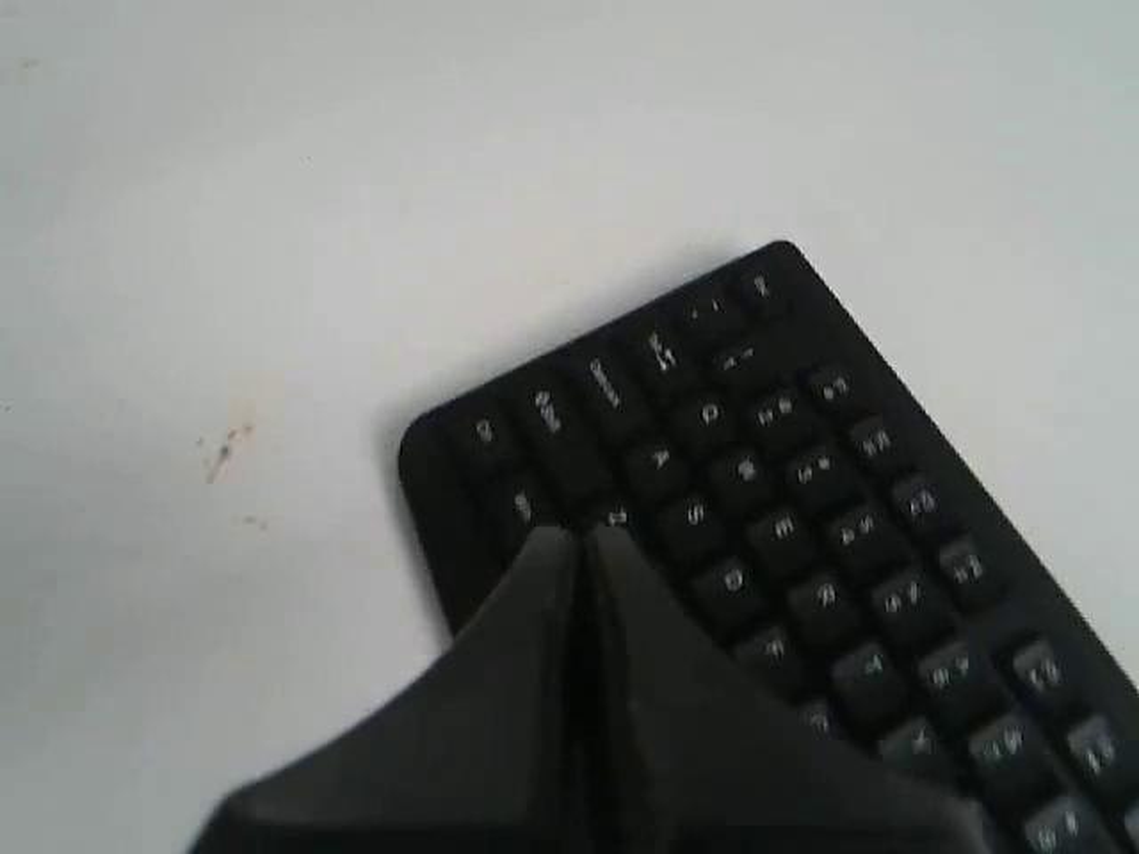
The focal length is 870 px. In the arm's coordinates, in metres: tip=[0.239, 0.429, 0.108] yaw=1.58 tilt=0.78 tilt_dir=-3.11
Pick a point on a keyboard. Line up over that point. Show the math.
Keyboard: pixel (730, 422)
Spot straight below the gripper: (572, 709)
Offset right in the image ≈ 0.044 m
Offset up in the image ≈ 0.075 m
Image right, in the arm's axes = (cos(yaw), sin(yaw)) = (cos(1.58), sin(1.58)) = (-0.009, 1.000)
Image up, in the arm's axes = (-sin(yaw), cos(yaw)) = (-1.000, -0.009)
Move = offset right × image right + offset up × image up = 0.044 × (-0.009, 1.000) + 0.075 × (-1.000, -0.009) = (-0.075, 0.043) m
Target = tip + move = (0.239, 0.429) + (-0.075, 0.043) = (0.164, 0.472) m
Length of the move = √((-0.075)² + 0.043²) = 0.086 m
Lined up before moving (within 0.02 m)? 0.086 ≥ 0.02, so no
